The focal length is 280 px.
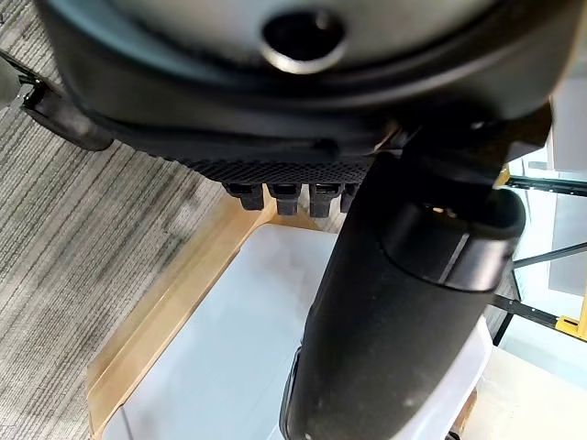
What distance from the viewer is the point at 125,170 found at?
1.622 feet

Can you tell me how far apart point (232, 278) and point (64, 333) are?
1.159ft

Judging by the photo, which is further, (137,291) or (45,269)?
(137,291)

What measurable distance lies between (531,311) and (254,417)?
85.5 centimetres

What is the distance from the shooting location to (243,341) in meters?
0.348

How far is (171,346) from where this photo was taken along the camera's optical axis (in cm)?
44.4

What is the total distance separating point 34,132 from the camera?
427 millimetres

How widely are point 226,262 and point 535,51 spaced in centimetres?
46.9

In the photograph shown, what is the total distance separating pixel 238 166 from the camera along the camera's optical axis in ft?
0.292

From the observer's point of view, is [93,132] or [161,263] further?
[161,263]

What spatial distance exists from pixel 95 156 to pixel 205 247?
9.32 inches

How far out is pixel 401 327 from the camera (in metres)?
0.066

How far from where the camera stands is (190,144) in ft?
0.200

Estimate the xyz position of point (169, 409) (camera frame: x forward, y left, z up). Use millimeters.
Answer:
(359, 178, -230)

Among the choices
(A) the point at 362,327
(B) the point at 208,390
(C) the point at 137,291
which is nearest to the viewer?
(A) the point at 362,327

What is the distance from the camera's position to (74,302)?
507mm

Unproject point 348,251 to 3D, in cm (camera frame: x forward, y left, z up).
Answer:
(6.9, -1.0, -0.5)

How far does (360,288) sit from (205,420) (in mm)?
338

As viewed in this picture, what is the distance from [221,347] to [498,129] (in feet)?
1.261

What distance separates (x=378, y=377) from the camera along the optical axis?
73 mm

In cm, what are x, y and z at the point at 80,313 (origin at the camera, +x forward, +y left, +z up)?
(51.5, 42.2, -15.3)

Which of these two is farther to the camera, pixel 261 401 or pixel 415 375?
pixel 261 401

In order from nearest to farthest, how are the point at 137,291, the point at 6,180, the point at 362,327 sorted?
the point at 362,327 < the point at 6,180 < the point at 137,291
